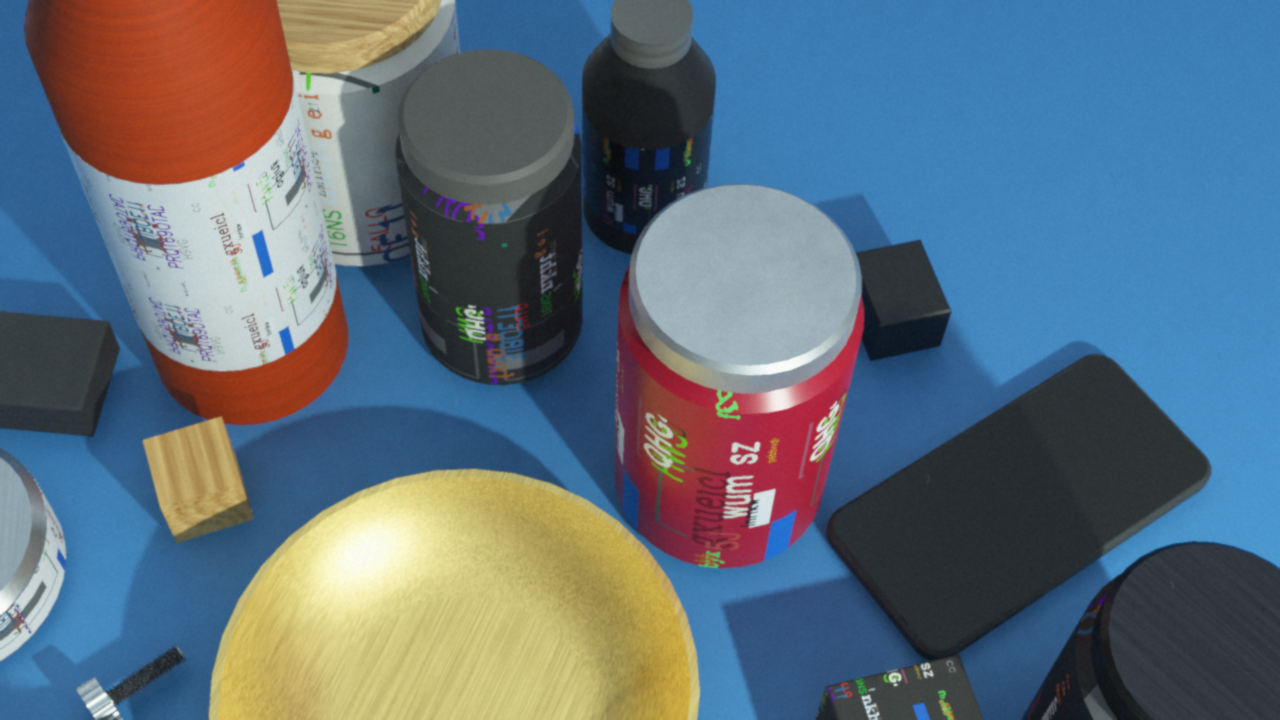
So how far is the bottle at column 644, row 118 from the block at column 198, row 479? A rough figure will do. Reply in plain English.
Estimated: 209 mm.
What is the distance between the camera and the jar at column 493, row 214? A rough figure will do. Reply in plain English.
About 581 mm.
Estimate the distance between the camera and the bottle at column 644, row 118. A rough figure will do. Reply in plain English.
I'd say 642 mm.
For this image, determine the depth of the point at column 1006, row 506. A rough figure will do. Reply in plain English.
The camera is 645 mm from the point at column 1006, row 506.
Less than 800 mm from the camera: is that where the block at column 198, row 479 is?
Yes.
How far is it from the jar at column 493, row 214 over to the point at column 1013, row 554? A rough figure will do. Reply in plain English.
They're about 229 mm apart.
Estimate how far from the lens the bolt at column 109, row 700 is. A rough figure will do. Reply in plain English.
Its depth is about 586 mm.
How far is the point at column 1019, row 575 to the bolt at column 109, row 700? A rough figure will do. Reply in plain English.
My estimate is 324 mm.
